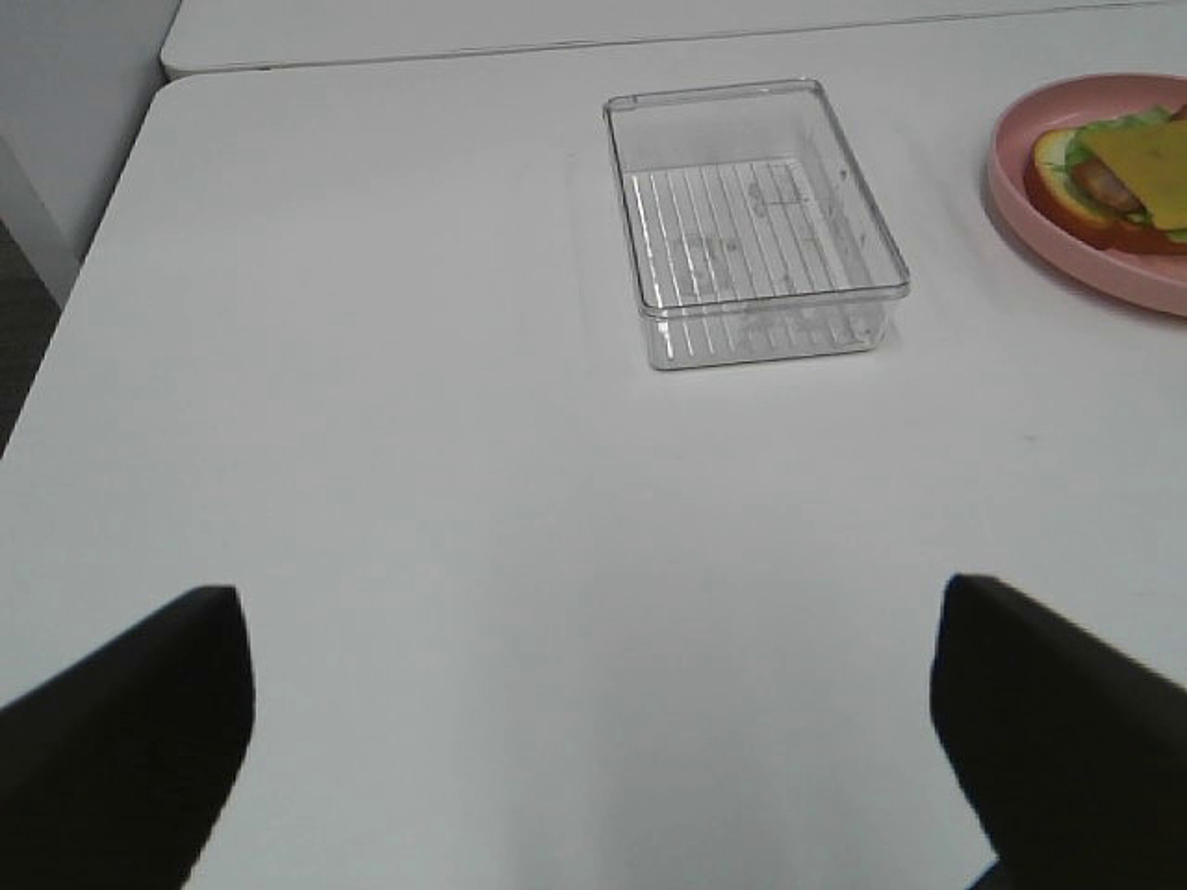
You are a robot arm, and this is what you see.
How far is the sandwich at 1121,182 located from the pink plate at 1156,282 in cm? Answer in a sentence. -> The real-world distance between the sandwich at 1121,182 and the pink plate at 1156,282 is approximately 6.8 cm.
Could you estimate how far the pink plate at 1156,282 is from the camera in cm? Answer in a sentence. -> The z-distance from the camera to the pink plate at 1156,282 is 47.4 cm.
